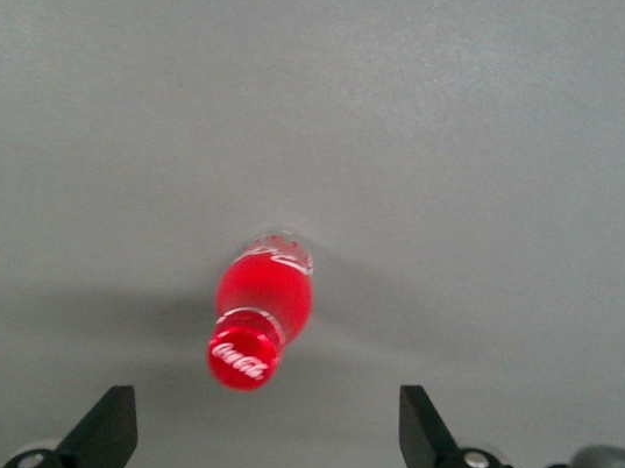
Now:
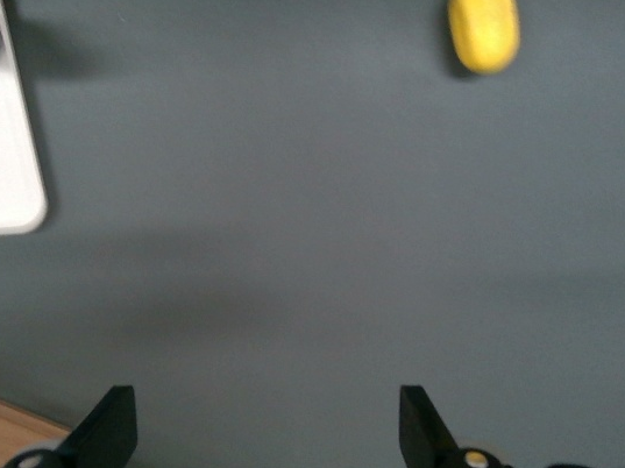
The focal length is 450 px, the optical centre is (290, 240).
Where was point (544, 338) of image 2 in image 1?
[421, 340]
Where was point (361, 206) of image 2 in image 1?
[162, 98]
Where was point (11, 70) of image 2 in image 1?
out of view
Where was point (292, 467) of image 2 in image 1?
out of view
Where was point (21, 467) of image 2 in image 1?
on the gripper
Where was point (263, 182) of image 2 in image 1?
[28, 44]
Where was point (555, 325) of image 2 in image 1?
[439, 322]
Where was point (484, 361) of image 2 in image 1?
[332, 364]
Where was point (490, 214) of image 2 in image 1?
[348, 136]
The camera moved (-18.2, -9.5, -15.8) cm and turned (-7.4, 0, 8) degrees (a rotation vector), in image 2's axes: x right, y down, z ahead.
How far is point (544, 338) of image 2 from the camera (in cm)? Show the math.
In image 1: (421, 340)
Lens distortion: small
Without the rotation = (421, 340) rotated by (7.4, 0, -8) degrees = (427, 262)
Shift in x = 427 - 544 = -117 px
Pixels from centre = 427 - 290 = 137 px
Depth = (focal length * move right - pixels from centre * move ahead) / shift = (450 * (-18.2) - 137 * (-15.8)) / (-117) = (-8190 - (-2164.6)) / (-117) = -6025.4 / (-117) = 51.5 cm
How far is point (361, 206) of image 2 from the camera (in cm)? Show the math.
In image 1: (162, 98)
Lens distortion: small
Without the rotation = (162, 98) rotated by (7.4, 0, -8) degrees = (132, 52)
Shift in x = 132 - 361 = -229 px
Pixels from centre = 132 - 290 = -158 px
Depth = (focal length * move right - pixels from centre * move ahead) / shift = (450 * (-18.2) - (-158) * (-15.8)) / (-229) = (-8190 - 2496.4) / (-229) = -10686.4 / (-229) = 46.7 cm
